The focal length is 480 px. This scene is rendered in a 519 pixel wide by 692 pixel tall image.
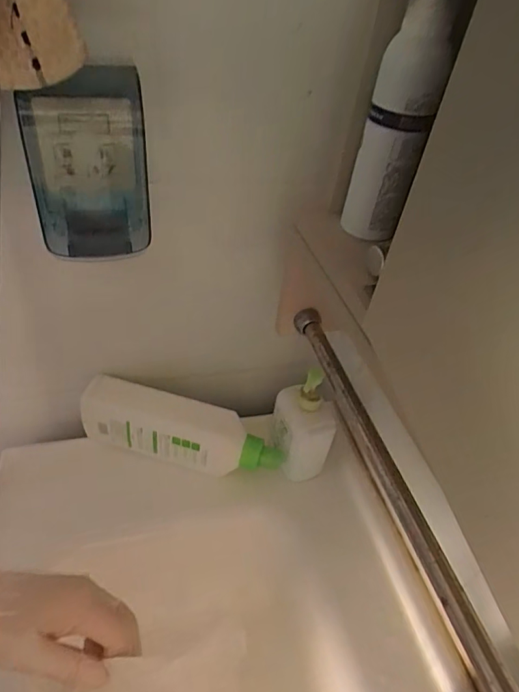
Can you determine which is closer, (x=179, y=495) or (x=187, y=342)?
(x=179, y=495)

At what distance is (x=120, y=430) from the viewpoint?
2.147 ft

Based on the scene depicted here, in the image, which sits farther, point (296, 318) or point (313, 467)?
point (313, 467)

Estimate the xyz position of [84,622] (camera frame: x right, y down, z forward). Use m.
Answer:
(-0.121, 0.190, 0.315)

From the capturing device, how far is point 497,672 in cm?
29.1

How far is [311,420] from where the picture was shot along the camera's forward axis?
60.9 cm

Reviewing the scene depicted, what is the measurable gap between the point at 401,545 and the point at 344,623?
0.398ft

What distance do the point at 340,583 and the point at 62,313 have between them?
0.526 meters

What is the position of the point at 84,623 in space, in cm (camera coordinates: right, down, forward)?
(-12.0, 19.1, 31.5)

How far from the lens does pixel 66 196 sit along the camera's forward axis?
0.471 meters

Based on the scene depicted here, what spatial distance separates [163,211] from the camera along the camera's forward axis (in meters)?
0.596

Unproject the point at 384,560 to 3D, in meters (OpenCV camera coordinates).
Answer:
(0.156, 0.268, 0.592)

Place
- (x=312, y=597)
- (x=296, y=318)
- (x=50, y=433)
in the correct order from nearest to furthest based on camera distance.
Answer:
(x=296, y=318), (x=312, y=597), (x=50, y=433)

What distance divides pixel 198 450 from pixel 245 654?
276 millimetres

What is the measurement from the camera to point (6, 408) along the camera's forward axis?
25.66 inches

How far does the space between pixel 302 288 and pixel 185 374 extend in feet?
0.998

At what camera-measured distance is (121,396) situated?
626 millimetres

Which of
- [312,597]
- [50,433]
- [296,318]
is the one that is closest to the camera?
[296,318]

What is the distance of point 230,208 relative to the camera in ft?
2.001

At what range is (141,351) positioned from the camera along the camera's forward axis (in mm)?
734

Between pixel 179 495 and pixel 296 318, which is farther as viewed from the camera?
pixel 179 495

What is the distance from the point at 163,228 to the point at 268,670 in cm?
58.5

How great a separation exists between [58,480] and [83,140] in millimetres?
444
